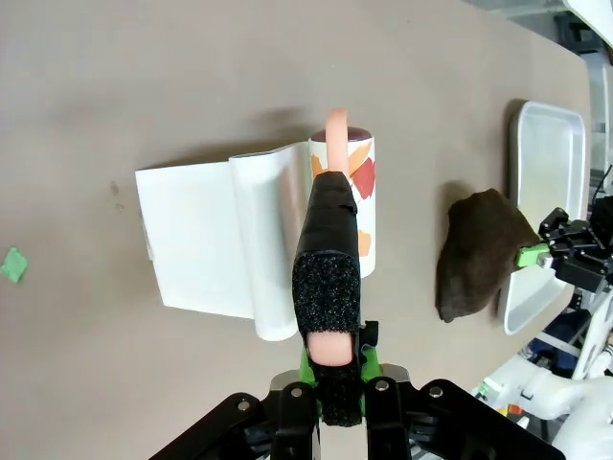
Q: Depth of the lint roller handle at [330, 278] from the viewer? (Unit: cm) Round it. Answer in JSON.
A: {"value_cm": 9}
Q: What's the camera depth reading for pixel [125, 427]? (Unit: cm) Round it. Answer in JSON.
A: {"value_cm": 25}
Q: farther from camera: pixel [235, 203] or pixel [240, 120]? Answer in JSON.
A: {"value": "pixel [240, 120]"}
Q: From the lint roller handle at [330, 278], how far is pixel [125, 427]? (Unit: cm) Round it. Answer in JSON.
A: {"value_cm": 29}
Q: What's the depth of pixel [105, 340] in this frame? (Unit: cm) Round it. Answer in JSON.
A: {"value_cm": 23}
Q: What depth does the camera see pixel [152, 374] at? (Unit: cm) Round it. Answer in JSON.
A: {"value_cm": 26}
Q: how far away is pixel [294, 132] from the camera in this shot
(Unit: cm) Round it. Answer in JSON.
A: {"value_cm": 27}
Q: From the camera, how far is pixel [124, 248]? (Unit: cm) Round it. Answer in JSON.
A: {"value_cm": 23}
